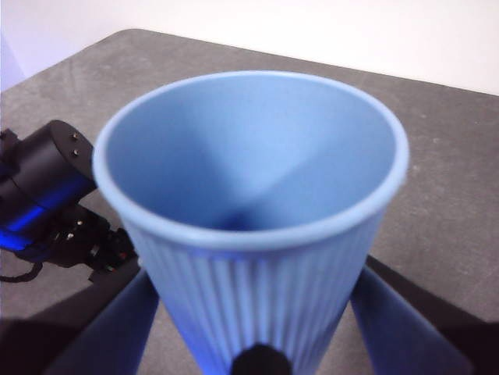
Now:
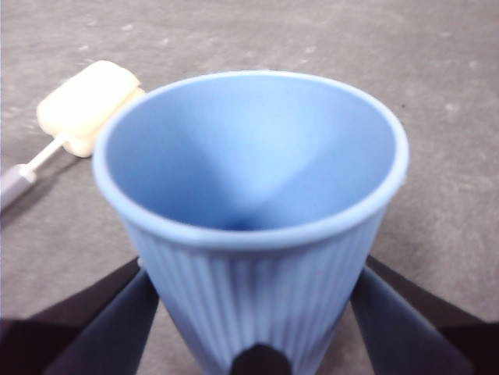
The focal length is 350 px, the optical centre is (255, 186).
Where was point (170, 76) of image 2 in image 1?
hidden
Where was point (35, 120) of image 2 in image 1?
hidden
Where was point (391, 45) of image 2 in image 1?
hidden
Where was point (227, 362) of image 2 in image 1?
moved
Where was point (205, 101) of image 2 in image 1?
moved
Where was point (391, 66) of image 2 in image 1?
hidden
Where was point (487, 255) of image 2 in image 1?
[413, 246]
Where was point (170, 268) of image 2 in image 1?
on the gripper
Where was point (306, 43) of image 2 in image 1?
hidden
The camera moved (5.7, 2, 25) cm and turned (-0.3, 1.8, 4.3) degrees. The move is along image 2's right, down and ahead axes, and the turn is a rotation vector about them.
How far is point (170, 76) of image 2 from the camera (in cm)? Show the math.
Same point in image 1: hidden, so can't triangulate
Depth by eye ≈ 37.8 cm
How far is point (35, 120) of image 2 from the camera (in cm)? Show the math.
Same point in image 1: hidden, so can't triangulate
Depth by eye ≈ 33.4 cm
